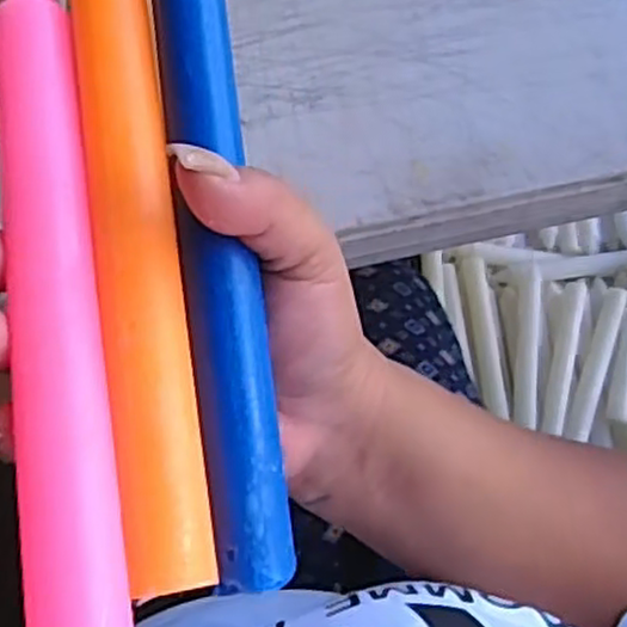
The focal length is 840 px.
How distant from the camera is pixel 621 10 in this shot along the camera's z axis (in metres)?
0.425

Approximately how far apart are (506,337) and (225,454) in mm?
700

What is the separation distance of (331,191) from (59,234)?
0.634 ft

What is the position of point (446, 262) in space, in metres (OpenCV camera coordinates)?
(0.149, -0.058, 0.930)

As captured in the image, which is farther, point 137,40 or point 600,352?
point 600,352

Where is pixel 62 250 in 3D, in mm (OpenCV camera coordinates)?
(-67, -18, 234)

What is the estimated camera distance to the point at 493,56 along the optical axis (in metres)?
0.421

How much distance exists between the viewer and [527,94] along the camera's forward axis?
0.414 m

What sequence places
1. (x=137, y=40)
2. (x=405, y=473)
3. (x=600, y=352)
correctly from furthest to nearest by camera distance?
(x=600, y=352), (x=405, y=473), (x=137, y=40)

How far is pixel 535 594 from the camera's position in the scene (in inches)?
11.58

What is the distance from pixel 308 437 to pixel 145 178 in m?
0.095

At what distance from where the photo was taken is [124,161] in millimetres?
243

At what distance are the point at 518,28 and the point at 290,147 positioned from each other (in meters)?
0.135

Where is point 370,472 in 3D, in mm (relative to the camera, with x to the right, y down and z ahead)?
(20, 52, 284)

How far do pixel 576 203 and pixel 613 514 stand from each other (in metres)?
0.172

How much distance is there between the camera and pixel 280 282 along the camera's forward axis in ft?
0.818

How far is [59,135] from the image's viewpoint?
0.806ft

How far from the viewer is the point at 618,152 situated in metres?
0.404

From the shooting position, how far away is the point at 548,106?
0.412m

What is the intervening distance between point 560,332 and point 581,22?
500 millimetres

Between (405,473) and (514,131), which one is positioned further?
(514,131)

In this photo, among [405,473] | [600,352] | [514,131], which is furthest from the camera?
[600,352]
